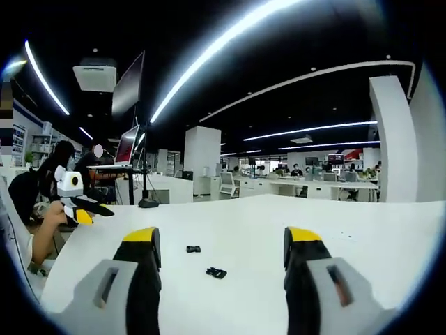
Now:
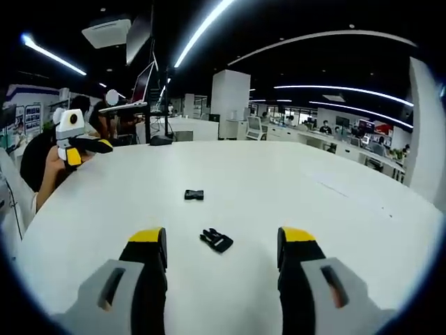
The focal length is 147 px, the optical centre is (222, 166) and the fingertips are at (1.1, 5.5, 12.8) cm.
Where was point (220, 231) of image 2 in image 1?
[217, 268]
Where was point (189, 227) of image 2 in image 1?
[193, 269]
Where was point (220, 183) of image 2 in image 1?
[210, 238]
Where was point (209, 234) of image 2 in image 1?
[211, 270]
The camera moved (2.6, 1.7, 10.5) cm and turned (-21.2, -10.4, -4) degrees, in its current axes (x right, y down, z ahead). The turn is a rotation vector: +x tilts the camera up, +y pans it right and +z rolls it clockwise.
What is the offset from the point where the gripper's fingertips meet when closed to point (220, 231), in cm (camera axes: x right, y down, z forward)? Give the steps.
Same point in image 1: (217, 268)
Lens distortion: too large to triangulate
Depth ≈ 14.9 cm
Right of the camera ≈ -0.2 cm
Down from the camera ≈ 7.2 cm
Offset = (right, down, depth) - fingertips = (-0.2, 7.2, 14.9) - (1.1, 5.5, 12.8) = (-1.3, 1.7, 2.1) cm
Between the fingers? no
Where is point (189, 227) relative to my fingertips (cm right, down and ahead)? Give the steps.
Same point in image 1: (193, 269)
Lens distortion: too large to triangulate
Depth ≈ 15.2 cm
Right of the camera ≈ -3.7 cm
Down from the camera ≈ 6.8 cm
Offset = (right, down, depth) - fingertips = (-3.7, 6.8, 15.2) - (1.1, 5.5, 12.8) = (-4.8, 1.3, 2.4) cm
Between the fingers? no
